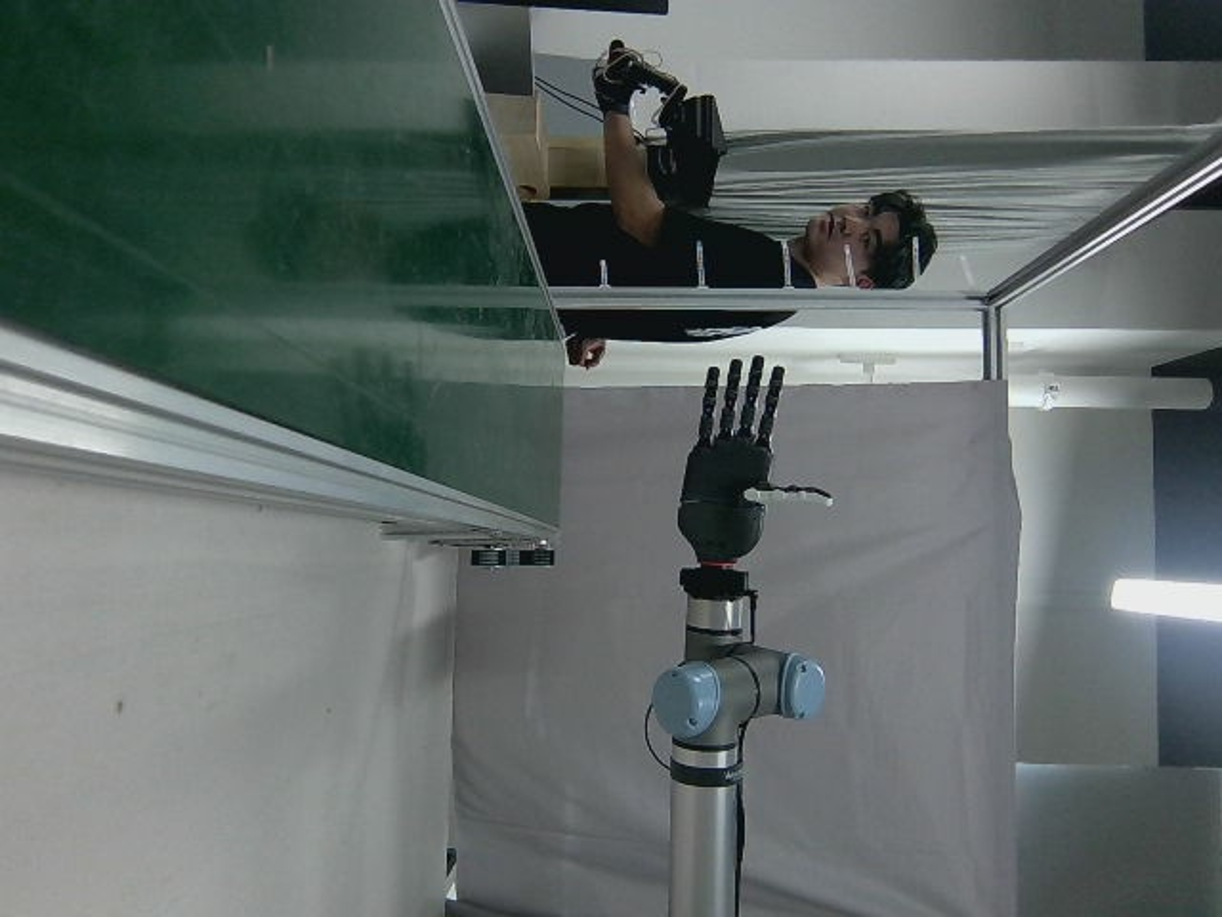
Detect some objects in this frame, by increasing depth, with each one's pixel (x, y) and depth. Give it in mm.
black motion capture glove: [716, 518], 1133 mm
grey curtain: [896, 799], 1425 mm
grey curtain: [980, 191], 2559 mm

